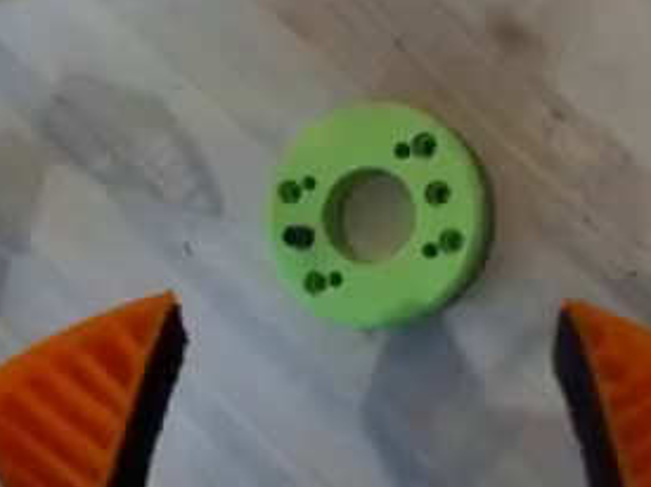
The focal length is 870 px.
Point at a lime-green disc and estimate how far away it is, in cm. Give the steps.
Position in the image: (372, 138)
Edges: (378, 105), (378, 325)
Apparent size = 325 - 105 = 220 px
Actual size ≈ 8.6 cm
Distance = focal length · actual size / apparent size = 870 · 8.6 / 220 = 34.0 cm
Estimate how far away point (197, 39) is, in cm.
38.2
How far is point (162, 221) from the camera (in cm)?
39.0
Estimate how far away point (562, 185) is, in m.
0.333
